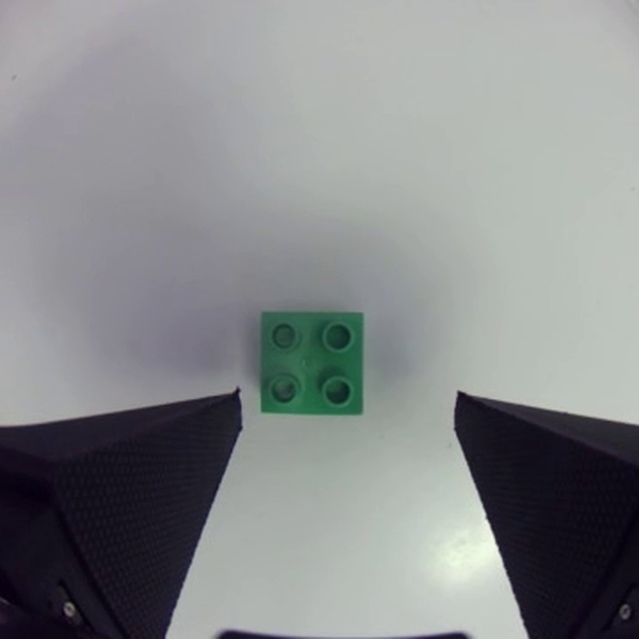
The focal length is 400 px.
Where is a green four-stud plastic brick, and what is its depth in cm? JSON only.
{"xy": [313, 362], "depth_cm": 12.1}
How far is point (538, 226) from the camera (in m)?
0.15
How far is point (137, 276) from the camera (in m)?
0.14
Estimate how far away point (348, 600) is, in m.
0.13
